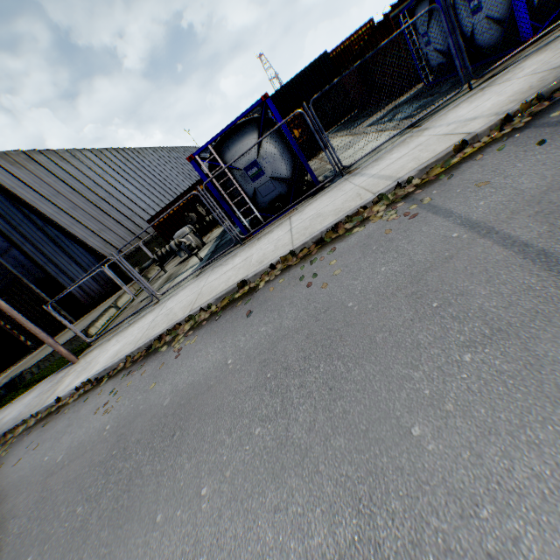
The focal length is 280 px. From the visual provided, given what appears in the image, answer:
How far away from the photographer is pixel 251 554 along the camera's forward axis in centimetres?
187

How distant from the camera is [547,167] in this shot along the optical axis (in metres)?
3.24

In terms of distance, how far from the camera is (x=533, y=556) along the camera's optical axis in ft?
3.95

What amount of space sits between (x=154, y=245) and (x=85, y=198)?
561 cm

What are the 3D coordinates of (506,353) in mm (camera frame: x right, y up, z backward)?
(1548, -500, -1916)

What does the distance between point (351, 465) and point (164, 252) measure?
35.7 ft

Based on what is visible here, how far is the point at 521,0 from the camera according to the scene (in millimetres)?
7078

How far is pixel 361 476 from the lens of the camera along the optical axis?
1.85 m

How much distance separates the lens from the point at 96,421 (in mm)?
5281

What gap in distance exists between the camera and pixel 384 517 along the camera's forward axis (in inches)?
63.3

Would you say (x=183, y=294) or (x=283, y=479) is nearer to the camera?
(x=283, y=479)

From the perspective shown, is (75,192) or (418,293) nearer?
(418,293)

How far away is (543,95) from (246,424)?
6699 millimetres

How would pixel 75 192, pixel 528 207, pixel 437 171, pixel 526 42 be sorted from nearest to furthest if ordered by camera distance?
pixel 528 207 < pixel 437 171 < pixel 526 42 < pixel 75 192

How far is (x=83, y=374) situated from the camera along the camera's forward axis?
319 inches

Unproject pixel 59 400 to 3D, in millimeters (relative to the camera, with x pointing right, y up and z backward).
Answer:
(-6063, -3302, -7684)

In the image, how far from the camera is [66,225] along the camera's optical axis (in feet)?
56.7

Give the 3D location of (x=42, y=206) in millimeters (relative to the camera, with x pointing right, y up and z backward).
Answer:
(-14397, 4428, -16969)

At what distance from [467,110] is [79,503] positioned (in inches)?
378

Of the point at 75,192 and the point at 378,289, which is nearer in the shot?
the point at 378,289

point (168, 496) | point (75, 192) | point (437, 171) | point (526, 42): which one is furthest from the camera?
point (75, 192)

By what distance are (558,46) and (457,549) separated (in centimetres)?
908

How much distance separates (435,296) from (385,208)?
2813mm
